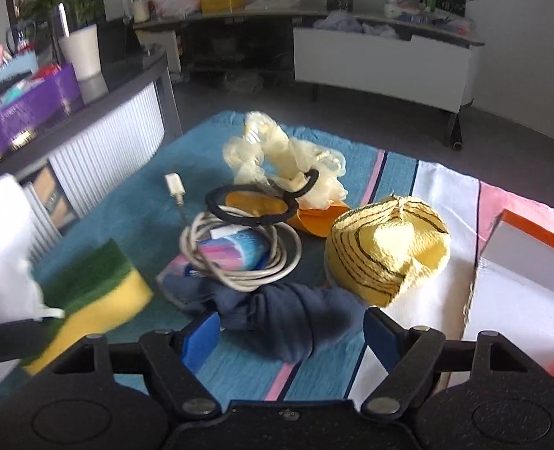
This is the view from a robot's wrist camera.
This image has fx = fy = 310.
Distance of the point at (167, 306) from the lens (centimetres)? 20.4
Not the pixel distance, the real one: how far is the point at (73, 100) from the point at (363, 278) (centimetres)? 51.6
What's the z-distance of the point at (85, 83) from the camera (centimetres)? 48.5
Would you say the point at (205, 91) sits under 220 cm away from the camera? yes
